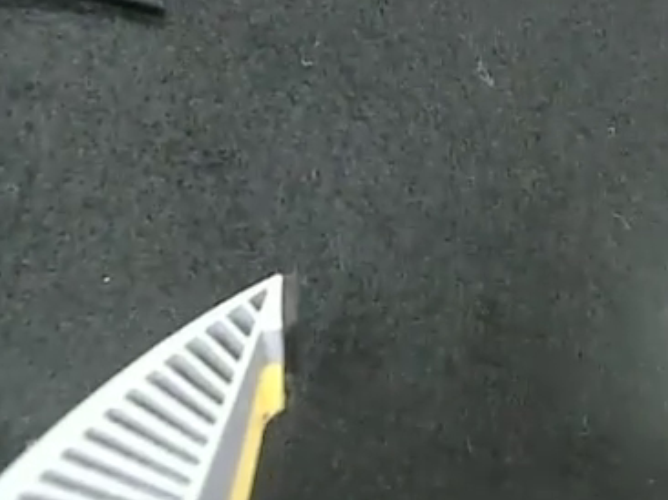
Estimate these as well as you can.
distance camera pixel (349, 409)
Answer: 172 mm
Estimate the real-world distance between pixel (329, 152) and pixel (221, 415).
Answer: 103 mm
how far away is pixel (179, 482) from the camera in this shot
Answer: 88 mm
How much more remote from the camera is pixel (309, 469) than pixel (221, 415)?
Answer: 72 mm
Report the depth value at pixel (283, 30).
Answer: 193 mm
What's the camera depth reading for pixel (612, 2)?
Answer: 236 mm
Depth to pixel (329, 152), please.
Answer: 188 mm
